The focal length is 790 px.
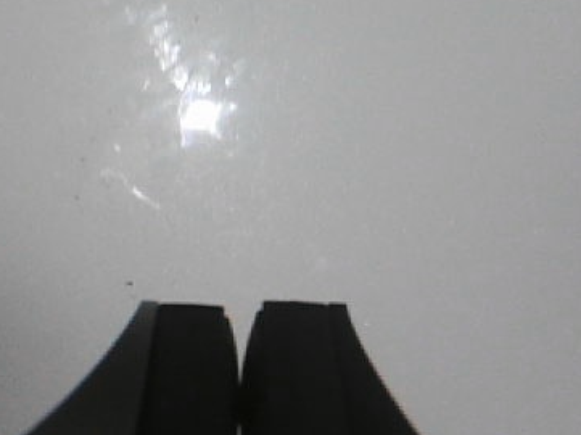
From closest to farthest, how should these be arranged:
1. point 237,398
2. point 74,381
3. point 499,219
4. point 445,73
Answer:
point 237,398
point 74,381
point 499,219
point 445,73

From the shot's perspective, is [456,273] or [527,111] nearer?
[456,273]

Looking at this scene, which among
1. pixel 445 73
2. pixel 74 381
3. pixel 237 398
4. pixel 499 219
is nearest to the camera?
pixel 237 398

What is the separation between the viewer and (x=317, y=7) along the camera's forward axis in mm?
427

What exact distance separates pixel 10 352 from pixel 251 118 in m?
0.16

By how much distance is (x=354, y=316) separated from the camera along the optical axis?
36.3 cm

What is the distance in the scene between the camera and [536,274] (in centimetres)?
37.0

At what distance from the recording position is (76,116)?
1.321 ft

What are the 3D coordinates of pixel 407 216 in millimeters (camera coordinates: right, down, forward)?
(56, -1, 381)

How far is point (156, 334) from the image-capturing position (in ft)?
0.35

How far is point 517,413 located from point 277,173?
15.2cm

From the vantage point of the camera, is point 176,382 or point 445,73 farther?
point 445,73

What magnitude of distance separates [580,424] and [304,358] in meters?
0.28

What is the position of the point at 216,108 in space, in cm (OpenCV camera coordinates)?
(-3.8, -5.6, 40.4)

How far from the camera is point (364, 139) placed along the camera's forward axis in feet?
1.30

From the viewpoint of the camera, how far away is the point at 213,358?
10.1 cm

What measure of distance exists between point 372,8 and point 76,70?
163mm

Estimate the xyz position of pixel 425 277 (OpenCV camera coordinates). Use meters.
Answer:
(0.062, 0.028, 0.370)

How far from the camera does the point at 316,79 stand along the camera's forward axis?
410 mm

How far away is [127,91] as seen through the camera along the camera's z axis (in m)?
0.41

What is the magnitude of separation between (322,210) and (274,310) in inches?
10.61

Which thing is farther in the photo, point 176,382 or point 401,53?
point 401,53

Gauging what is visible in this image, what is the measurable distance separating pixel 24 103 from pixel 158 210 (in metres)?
0.10
